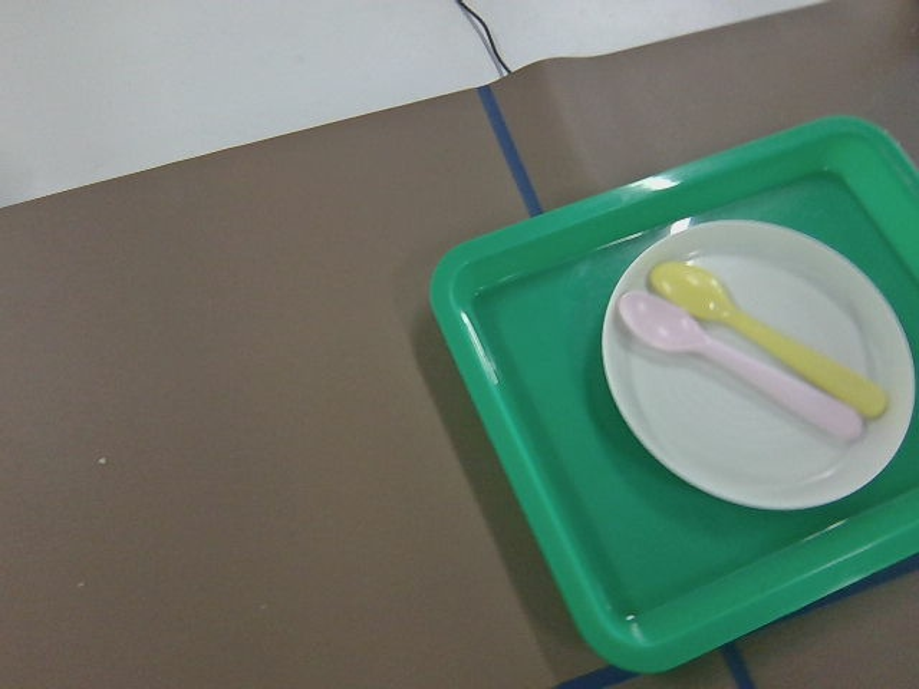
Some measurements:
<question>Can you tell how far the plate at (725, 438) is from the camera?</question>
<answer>The plate at (725, 438) is at a depth of 15.7 in.</answer>
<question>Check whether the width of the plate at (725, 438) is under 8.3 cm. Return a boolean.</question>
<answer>False</answer>
